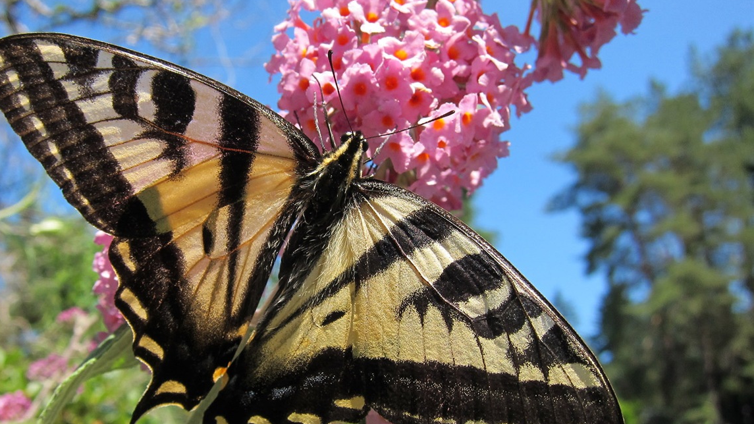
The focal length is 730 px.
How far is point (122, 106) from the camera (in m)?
0.085
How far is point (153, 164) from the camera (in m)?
0.087
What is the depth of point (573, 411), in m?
0.077
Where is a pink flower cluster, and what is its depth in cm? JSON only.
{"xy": [105, 284], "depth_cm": 9.5}
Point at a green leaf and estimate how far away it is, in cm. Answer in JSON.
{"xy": [71, 386], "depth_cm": 8.3}
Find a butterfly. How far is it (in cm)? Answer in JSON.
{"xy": [332, 285], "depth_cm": 9.1}
